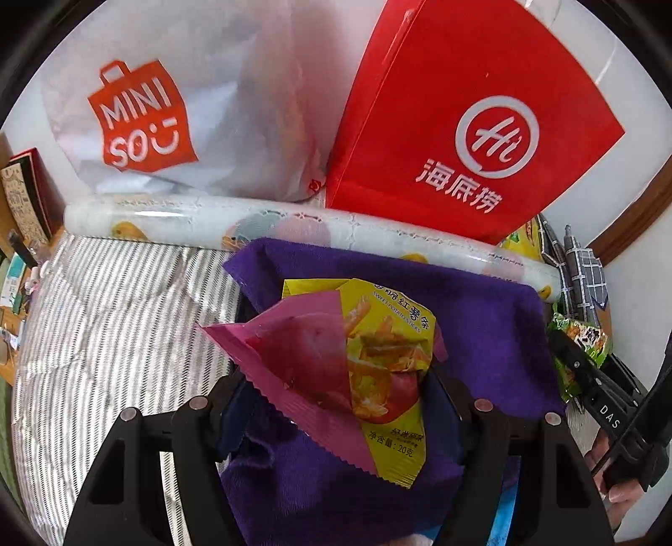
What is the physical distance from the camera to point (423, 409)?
0.312 ft

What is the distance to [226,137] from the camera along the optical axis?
140mm

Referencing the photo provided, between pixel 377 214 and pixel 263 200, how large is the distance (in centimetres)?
11.8

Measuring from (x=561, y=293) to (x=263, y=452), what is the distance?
0.450 metres

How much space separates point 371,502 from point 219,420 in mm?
143

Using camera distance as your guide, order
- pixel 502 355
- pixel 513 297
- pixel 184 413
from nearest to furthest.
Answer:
pixel 184 413, pixel 502 355, pixel 513 297

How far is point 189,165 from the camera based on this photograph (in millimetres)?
150

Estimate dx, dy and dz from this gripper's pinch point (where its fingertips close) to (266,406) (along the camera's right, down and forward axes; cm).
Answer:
(-4.7, 4.1, 1.4)

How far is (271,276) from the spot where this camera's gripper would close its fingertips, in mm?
81

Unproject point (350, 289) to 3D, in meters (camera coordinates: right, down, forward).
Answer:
(0.003, 0.001, 0.099)

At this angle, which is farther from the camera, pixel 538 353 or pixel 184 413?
pixel 538 353

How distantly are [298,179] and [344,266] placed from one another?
9.9cm

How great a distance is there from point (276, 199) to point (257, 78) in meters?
0.113

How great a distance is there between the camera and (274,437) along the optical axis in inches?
5.53

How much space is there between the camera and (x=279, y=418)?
5.87 inches

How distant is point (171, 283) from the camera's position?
176 millimetres

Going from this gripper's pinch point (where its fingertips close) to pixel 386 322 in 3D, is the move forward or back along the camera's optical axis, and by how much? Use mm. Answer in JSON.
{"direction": "back", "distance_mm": 37}

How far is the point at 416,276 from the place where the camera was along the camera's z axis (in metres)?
0.222

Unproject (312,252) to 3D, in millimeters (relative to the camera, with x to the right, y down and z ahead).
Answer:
(-22, -25, 190)

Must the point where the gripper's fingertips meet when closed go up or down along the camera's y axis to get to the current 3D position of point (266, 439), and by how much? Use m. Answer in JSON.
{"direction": "down", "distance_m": 0.057}

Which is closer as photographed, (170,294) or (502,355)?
(170,294)

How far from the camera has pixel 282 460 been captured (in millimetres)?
136

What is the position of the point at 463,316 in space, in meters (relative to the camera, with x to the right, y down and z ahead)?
(0.124, 0.031, 0.242)

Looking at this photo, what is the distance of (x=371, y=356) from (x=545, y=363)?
28.4cm

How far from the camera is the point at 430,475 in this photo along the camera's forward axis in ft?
0.502

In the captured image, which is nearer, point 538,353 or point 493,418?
point 493,418

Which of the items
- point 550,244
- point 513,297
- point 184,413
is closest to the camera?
point 184,413
